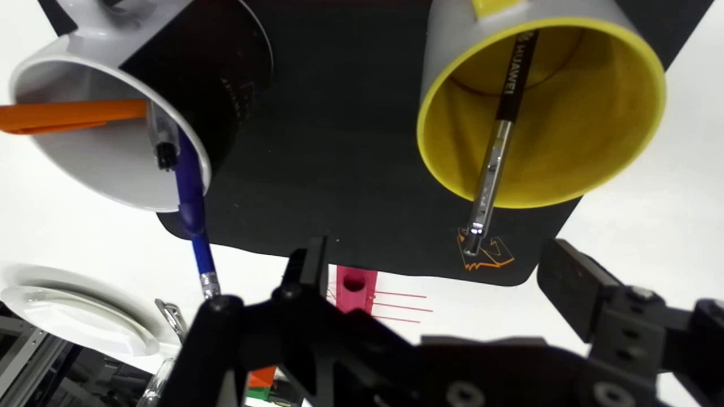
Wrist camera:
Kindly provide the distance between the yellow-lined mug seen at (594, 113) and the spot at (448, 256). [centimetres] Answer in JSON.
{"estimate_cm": 22.5}
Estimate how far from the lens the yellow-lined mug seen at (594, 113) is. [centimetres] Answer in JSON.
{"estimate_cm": 18.5}
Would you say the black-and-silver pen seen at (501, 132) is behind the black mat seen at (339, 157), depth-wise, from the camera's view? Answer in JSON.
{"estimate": false}
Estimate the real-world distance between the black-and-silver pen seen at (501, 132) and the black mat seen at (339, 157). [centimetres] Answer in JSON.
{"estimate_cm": 15.7}
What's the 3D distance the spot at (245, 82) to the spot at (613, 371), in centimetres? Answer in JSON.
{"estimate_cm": 20.6}
